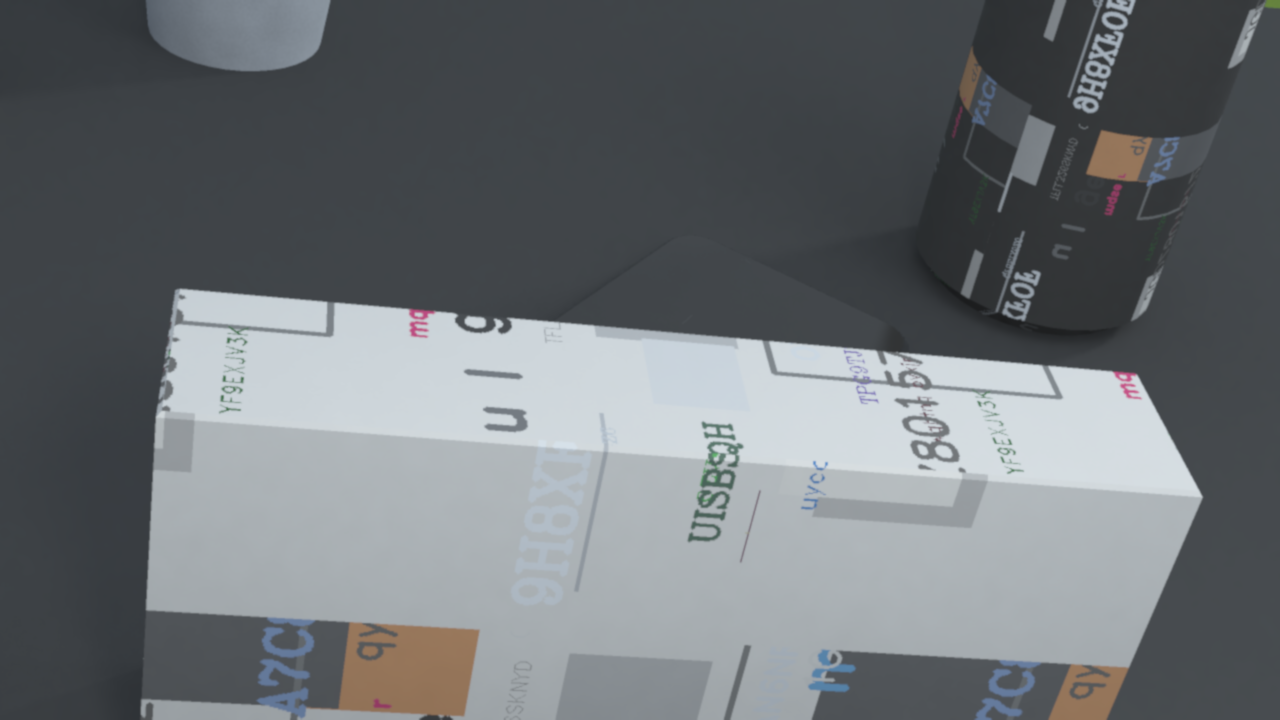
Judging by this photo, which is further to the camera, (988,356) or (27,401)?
(988,356)

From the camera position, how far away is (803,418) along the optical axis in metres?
0.346

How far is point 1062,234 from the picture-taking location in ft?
1.769

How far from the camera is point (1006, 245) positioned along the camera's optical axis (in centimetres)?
54.7

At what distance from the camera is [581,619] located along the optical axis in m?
0.350

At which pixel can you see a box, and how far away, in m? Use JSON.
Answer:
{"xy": [637, 524], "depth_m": 0.339}

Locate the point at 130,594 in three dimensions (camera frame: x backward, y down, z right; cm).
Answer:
(-41.1, 4.9, -10.6)

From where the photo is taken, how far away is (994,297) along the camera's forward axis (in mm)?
556

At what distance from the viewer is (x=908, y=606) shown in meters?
0.357

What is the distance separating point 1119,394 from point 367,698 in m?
0.151

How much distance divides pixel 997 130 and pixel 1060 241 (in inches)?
1.39

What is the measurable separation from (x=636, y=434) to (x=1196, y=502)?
0.334 ft

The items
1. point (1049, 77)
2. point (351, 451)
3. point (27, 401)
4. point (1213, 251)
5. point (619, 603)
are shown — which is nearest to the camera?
point (351, 451)

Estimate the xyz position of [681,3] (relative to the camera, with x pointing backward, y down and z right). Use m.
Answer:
(-0.709, -0.128, 0.015)

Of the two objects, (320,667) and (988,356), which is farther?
(988,356)

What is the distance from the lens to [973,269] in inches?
21.91

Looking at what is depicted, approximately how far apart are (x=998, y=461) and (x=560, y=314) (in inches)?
7.47

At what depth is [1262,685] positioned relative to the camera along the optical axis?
452mm
